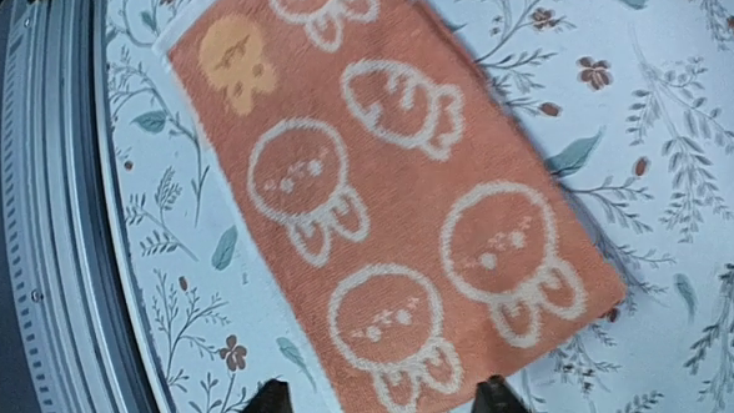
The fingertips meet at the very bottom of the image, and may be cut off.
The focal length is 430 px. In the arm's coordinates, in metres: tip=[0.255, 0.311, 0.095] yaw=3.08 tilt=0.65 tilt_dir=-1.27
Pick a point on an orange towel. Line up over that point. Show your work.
Orange towel: pixel (430, 257)
Spot straight below the gripper: (431, 335)
Error right in the picture ≈ 0.000 m
Error up in the picture ≈ 0.033 m
Picture right, in the arm's axes = (cos(yaw), sin(yaw)) = (cos(3.08), sin(3.08)) = (-0.998, 0.062)
Picture up, in the arm's axes = (-sin(yaw), cos(yaw)) = (-0.062, -0.998)
Move = error right × picture right + error up × picture up = 0.000 × (-0.998, 0.062) + 0.033 × (-0.062, -0.998) = (-0.002, -0.033) m
Target = tip + move = (0.255, 0.311) + (-0.002, -0.033) = (0.253, 0.278) m
Distance to move = √((-0.002)² + (-0.033)²) = 0.033 m
Lined up already (within 0.02 m)? 0.033 ≥ 0.02, so no
